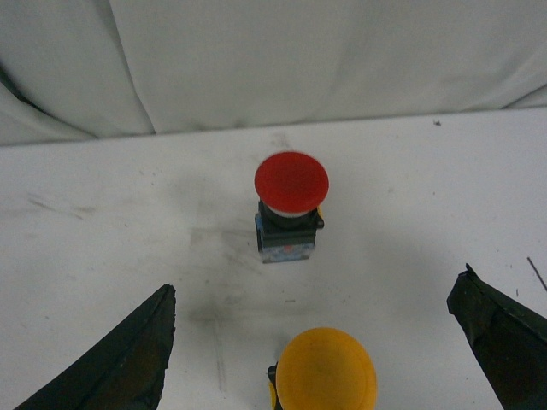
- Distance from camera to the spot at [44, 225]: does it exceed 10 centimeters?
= Yep.
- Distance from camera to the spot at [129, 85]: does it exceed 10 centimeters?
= Yep.
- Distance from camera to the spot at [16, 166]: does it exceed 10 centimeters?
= Yep.
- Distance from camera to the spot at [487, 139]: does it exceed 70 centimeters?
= Nope.
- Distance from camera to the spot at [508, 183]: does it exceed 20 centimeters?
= Yep.
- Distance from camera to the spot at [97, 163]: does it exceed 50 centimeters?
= Nope.
